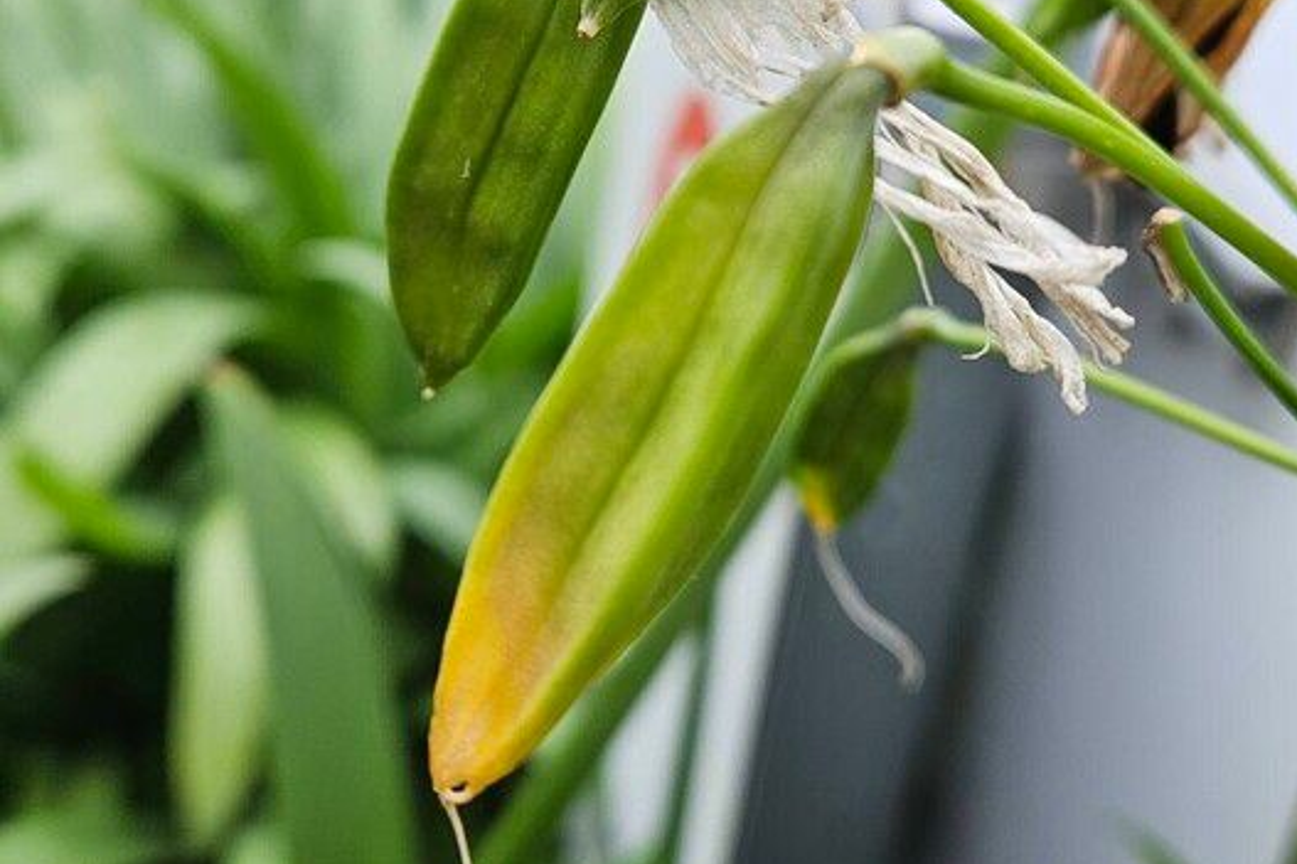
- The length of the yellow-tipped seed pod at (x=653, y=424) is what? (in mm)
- That's around 44 millimeters.
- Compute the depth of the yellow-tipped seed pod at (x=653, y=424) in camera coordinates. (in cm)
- Estimated at 15.5 centimeters.
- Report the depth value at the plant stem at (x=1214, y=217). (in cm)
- Roughly 16.3 centimeters from the viewpoint.
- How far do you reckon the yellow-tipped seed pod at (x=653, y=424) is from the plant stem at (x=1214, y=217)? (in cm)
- My estimate is 3.3 centimeters.
